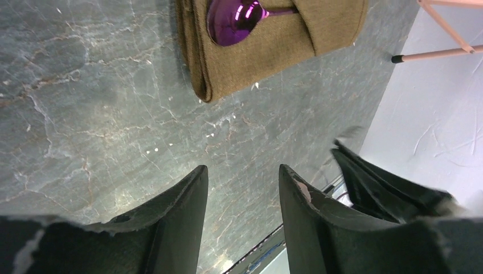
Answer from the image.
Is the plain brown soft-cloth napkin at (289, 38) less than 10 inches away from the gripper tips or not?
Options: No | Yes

Yes

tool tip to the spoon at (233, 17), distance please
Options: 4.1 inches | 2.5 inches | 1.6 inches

4.1 inches

